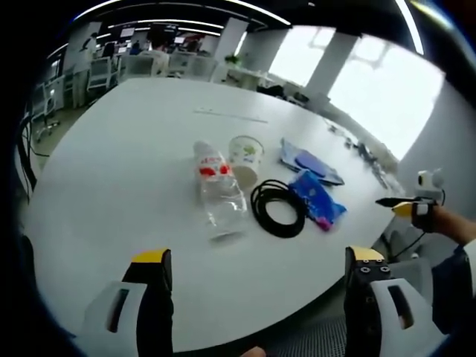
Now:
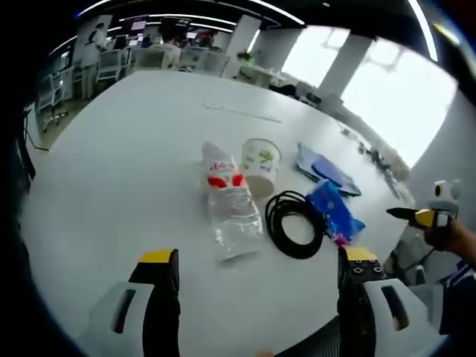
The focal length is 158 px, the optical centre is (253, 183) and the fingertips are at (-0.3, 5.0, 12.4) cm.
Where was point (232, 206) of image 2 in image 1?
[222, 191]
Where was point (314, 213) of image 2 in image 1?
[297, 199]
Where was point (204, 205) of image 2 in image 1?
[197, 193]
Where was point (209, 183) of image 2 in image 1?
[201, 173]
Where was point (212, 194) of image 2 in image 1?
[204, 183]
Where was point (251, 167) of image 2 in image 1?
[236, 160]
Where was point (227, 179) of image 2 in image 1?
[216, 169]
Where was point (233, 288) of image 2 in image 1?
[225, 264]
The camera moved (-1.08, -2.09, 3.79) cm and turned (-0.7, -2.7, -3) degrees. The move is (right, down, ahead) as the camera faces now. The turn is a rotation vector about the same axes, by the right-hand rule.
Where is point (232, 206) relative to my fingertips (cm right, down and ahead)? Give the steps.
Match in image 1: (222, 191)
Lens distortion: too large to triangulate
Depth by eye ≈ 17.7 cm
Right of the camera = (x - centre x) × depth / focal length = (232 - 253) × 17.7 / 158 = -2.4 cm
Down from the camera = (y - centre y) × depth / focal length = (206 - 183) × 17.7 / 158 = 2.6 cm
Offset = (right, down, depth) - fingertips = (-2.4, 2.6, 17.7) - (-0.3, 5.0, 12.4) = (-2.1, -2.4, 5.3) cm
Would the fingertips close on that exact spot? no
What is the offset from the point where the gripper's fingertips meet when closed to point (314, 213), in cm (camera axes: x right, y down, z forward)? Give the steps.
Match in image 1: (297, 199)
Lens distortion: too large to triangulate
Depth by eye ≈ 26.6 cm
Right of the camera ≈ 11.1 cm
Down from the camera ≈ 5.3 cm
Offset = (right, down, depth) - fingertips = (11.1, 5.3, 26.6) - (-0.3, 5.0, 12.4) = (11.4, 0.3, 14.2) cm
Would the fingertips close on that exact spot? no
